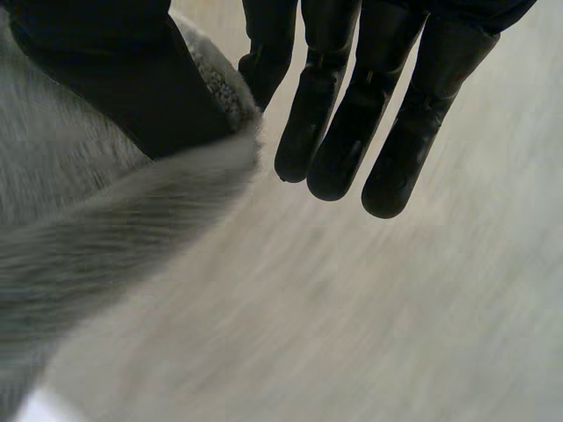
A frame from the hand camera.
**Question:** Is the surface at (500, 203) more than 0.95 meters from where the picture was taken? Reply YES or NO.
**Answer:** NO.

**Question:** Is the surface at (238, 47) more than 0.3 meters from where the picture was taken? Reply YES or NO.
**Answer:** YES.

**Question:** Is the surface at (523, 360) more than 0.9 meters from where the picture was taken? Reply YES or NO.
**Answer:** NO.

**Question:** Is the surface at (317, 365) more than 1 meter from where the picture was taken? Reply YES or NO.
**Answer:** NO.

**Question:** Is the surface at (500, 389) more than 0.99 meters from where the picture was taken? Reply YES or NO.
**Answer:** NO.

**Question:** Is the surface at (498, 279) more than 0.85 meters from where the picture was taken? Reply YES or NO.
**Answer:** NO.

